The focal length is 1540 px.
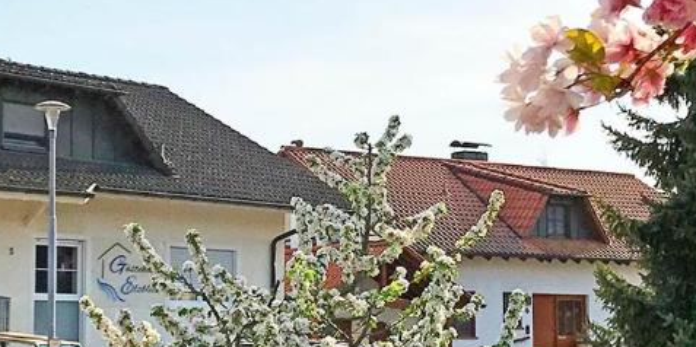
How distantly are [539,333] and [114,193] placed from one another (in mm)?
17511

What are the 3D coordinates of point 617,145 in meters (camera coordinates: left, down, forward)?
(-3.55, -0.37, 20.49)

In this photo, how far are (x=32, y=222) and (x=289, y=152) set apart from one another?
1505 cm

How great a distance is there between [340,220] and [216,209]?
2240 centimetres

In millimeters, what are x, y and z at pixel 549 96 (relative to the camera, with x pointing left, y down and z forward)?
(-408, -155, 3154)

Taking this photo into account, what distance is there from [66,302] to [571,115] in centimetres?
2859

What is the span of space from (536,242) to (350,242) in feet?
112

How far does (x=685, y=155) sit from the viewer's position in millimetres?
19918

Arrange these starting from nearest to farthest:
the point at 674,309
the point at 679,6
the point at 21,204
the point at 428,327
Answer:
the point at 679,6
the point at 428,327
the point at 674,309
the point at 21,204

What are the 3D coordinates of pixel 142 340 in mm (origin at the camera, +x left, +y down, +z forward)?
(1566, 1272, 11616)

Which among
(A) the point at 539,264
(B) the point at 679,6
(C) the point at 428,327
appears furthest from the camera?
(A) the point at 539,264

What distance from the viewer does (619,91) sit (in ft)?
10.8

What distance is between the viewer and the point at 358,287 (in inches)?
492

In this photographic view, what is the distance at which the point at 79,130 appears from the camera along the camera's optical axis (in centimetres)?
3238

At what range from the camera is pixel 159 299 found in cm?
3245

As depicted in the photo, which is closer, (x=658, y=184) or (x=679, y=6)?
(x=679, y=6)

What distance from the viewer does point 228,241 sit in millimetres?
34094

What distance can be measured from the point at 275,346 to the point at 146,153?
73.7 ft

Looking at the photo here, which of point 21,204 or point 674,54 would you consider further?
point 21,204

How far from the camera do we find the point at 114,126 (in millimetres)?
33359

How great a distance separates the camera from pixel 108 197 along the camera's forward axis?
31376 millimetres

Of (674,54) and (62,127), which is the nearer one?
(674,54)

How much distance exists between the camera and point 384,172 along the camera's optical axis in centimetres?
1203
